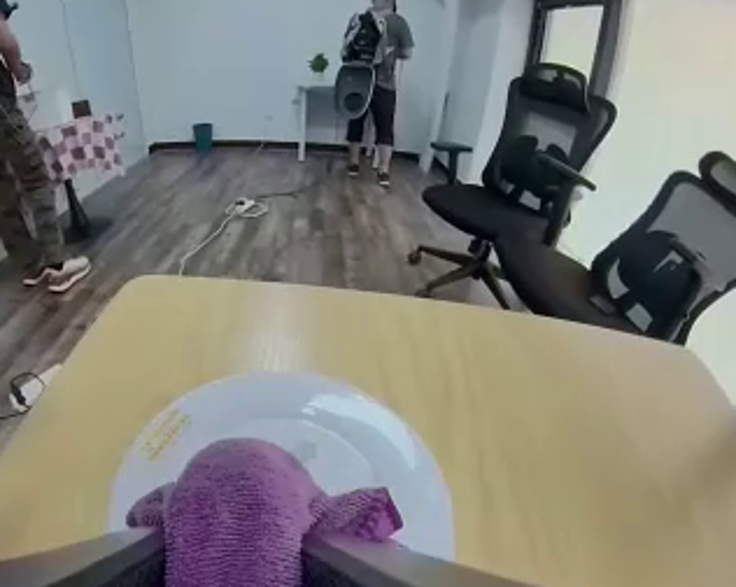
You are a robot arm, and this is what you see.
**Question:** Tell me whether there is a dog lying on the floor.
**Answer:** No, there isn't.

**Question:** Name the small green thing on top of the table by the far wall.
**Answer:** A potted plant.

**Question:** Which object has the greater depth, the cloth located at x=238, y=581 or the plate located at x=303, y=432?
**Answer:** the plate

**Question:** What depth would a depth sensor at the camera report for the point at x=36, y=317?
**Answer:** roughly 114.6 centimeters

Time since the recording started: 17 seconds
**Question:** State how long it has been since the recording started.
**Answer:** It has been 17 seconds since the recording started.

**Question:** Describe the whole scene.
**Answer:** A gripper holds a purple cloth over a white plate on a light wooden table. Two black office chairs stand to the right, and two people are standing farther back in a room with a grey wood-look floor. A small table with a green plant is against the far wall.

